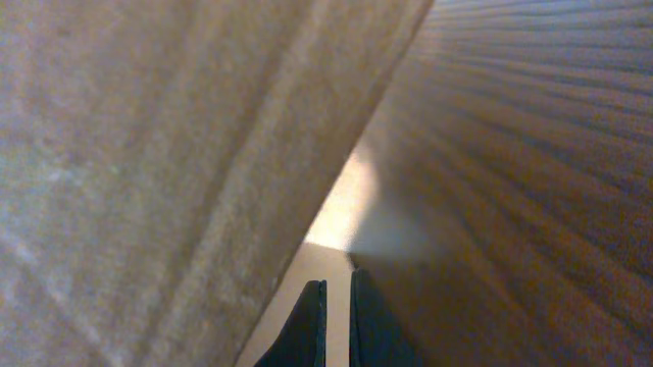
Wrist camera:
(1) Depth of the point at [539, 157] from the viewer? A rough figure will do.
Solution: Approximately 0.13 m
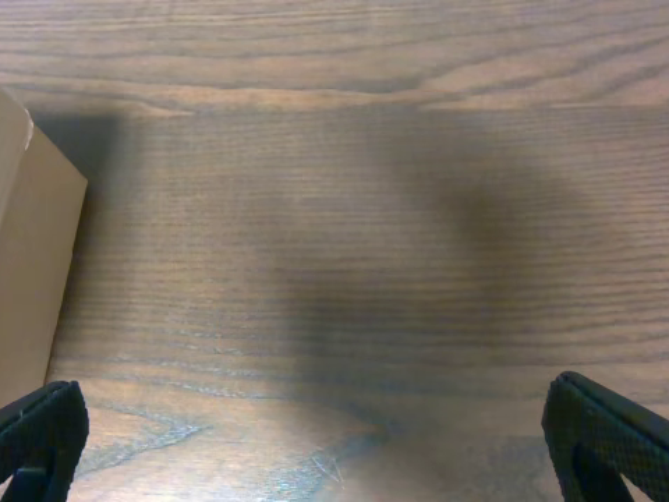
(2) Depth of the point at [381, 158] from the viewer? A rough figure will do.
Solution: Approximately 0.26 m
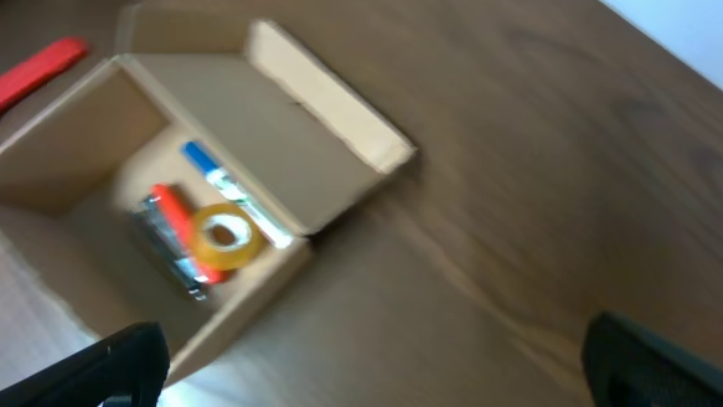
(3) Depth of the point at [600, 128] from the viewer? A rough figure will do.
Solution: Approximately 0.40 m
